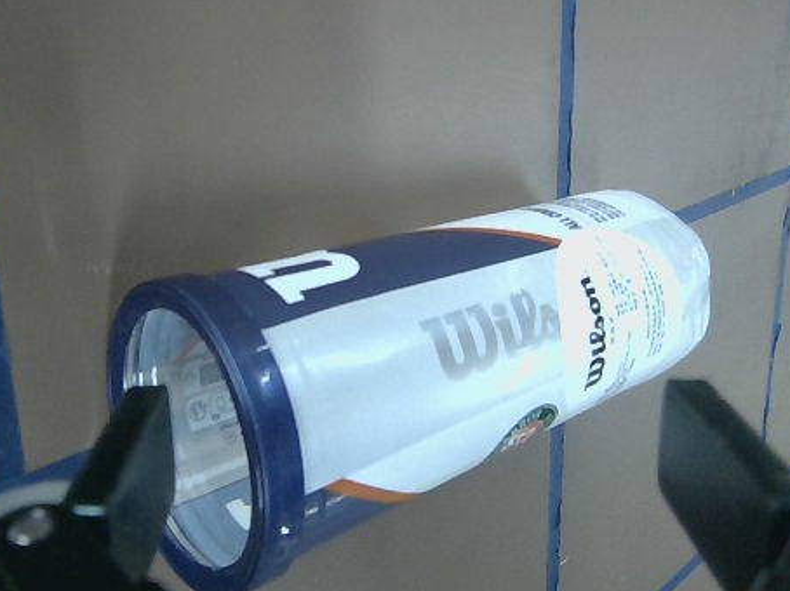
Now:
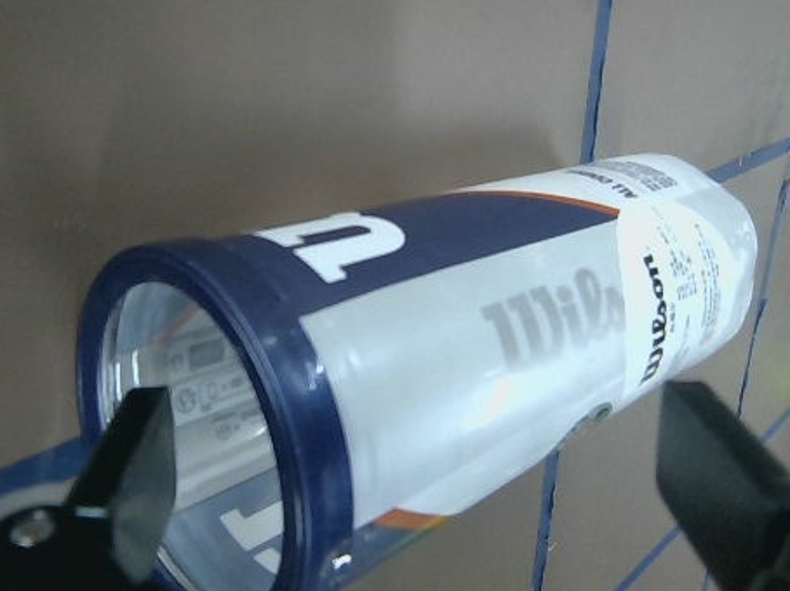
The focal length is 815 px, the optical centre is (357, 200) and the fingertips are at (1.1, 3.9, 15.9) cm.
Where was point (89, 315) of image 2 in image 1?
[115, 338]
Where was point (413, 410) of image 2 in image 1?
[356, 404]
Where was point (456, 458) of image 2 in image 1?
[397, 442]
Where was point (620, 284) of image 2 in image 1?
[555, 302]
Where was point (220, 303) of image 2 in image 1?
[202, 322]
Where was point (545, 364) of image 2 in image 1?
[480, 368]
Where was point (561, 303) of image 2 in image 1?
[495, 317]
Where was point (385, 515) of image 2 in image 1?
[334, 484]
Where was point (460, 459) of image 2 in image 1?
[400, 443]
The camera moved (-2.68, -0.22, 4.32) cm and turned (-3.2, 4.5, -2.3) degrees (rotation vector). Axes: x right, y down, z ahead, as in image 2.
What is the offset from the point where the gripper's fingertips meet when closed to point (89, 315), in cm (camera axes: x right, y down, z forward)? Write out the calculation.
In image 1: (115, 338)
Lens distortion: small
With the camera's turn undone = (115, 338) rotated by (3.2, -4.5, 2.3) degrees = (41, 283)
Disparity in x = 41 − 89 = -48 px
Pixels from centre = 41 − 357 = -316 px
Depth = (focal length × move right − pixels from centre × move ahead) / disparity = (815 × (-2.68) − (-316) × 4.32) / (-48) = (-2184.2 − (-1365.12)) / (-48) = -819.08 / (-48) = 17.1 cm
Right of the camera = (x − centre x) × depth / focal length = (89 − 357) × 17.1 / 815 = -5.6 cm
Down from the camera = (y − centre y) × depth / focal length = (315 − 200) × 17.1 / 815 = 2.4 cm
Offset = (right, down, depth) − fingertips = (-5.6, 2.4, 17.1) − (1.1, 3.9, 15.9) = (-6.7, -1.5, 1.2) cm
Would closing now pinch that exact spot? no
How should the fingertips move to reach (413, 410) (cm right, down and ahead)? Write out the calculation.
In image 1: (356, 404)
Lens distortion: small
With the camera's turn undone = (356, 404) rotated by (3.2, -4.5, 2.3) degrees = (285, 355)
Disparity in x = 285 − 413 = -128 px
Pixels from centre = 285 − 357 = -72 px
Depth = (focal length × move right − pixels from centre × move ahead) / disparity = (815 × (-2.68) − (-72) × 4.32) / (-128) = (-2184.2 − (-311.04)) / (-128) = -1873.16 / (-128) = 14.6 cm
Right of the camera = (x − centre x) × depth / focal length = (413 − 357) × 14.6 / 815 = 1.0 cm
Down from the camera = (y − centre y) × depth / focal length = (410 − 200) × 14.6 / 815 = 3.8 cm
Offset = (right, down, depth) − fingertips = (1.0, 3.8, 14.6) − (1.1, 3.9, 15.9) = (-0.1, -0.1, -1.3) cm
Would closing now pinch that exact spot? yes
